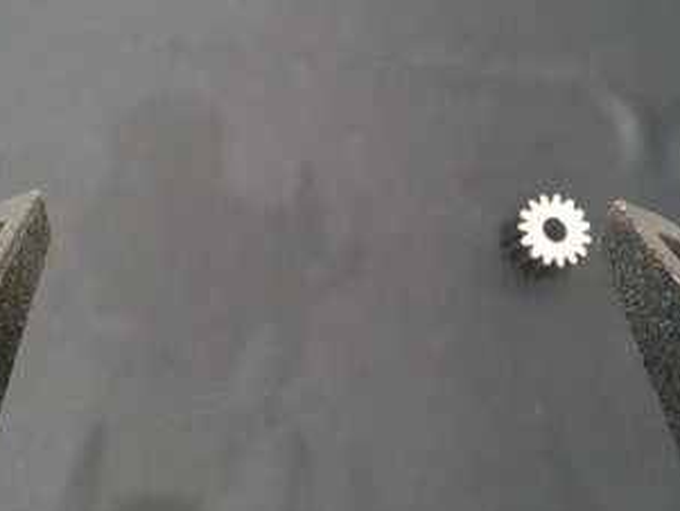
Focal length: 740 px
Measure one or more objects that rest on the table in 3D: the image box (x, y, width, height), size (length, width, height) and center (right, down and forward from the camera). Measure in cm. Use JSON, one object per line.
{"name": "small white gear", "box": [502, 194, 90, 75], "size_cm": [4.3, 4.0, 2.7], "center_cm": [11.6, -1.1, 43.4]}

